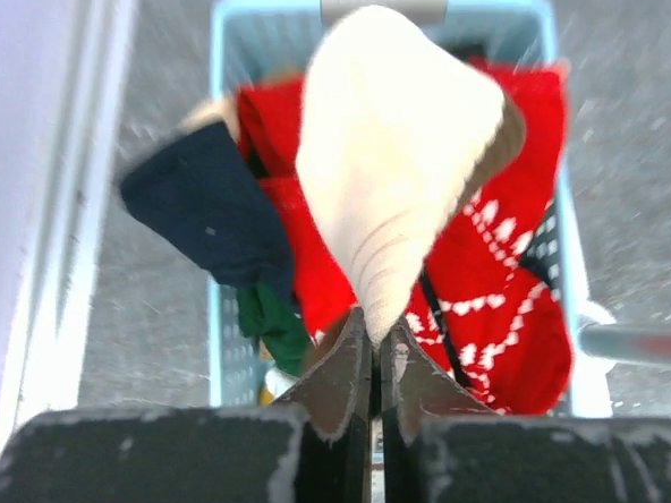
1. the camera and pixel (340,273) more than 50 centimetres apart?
No
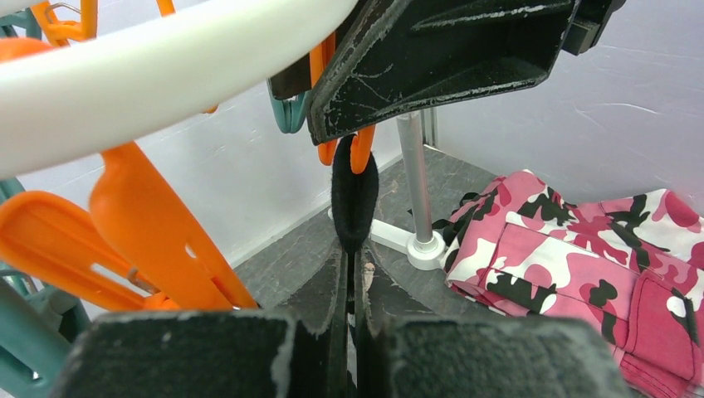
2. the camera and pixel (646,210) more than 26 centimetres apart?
Yes
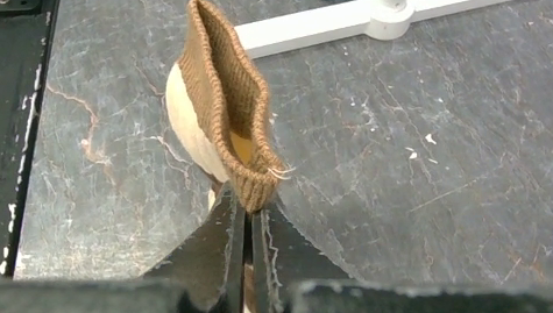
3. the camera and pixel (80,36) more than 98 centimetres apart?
No
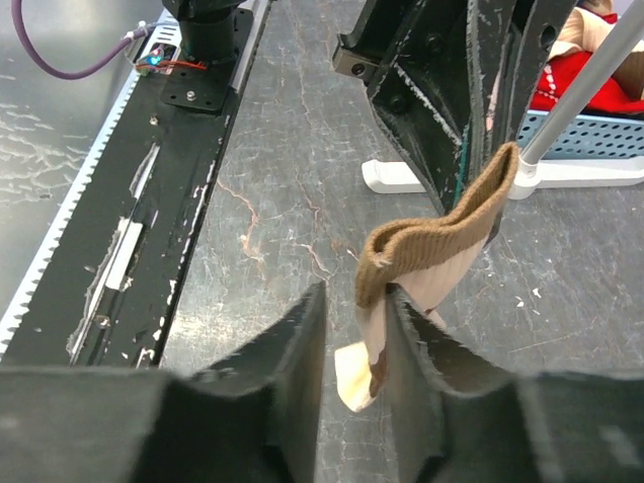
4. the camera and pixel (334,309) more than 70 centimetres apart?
No
